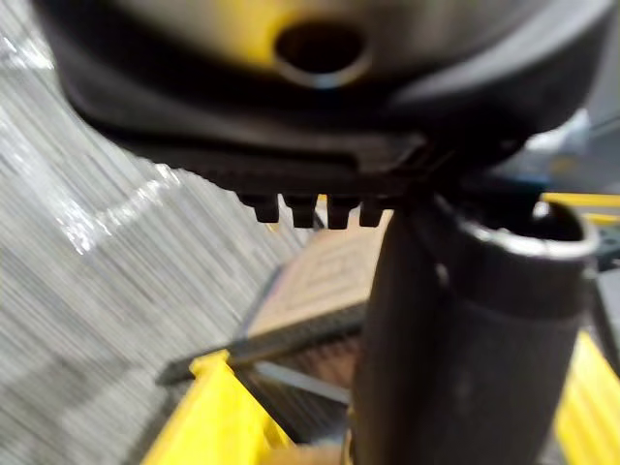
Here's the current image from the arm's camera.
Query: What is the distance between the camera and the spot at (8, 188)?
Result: 587 millimetres
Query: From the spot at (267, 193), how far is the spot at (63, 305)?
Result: 773 millimetres
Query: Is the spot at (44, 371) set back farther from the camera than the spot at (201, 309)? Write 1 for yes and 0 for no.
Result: 0
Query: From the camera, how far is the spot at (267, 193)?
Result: 73 millimetres
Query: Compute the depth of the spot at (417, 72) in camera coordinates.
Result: 41 millimetres
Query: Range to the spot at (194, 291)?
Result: 878 millimetres
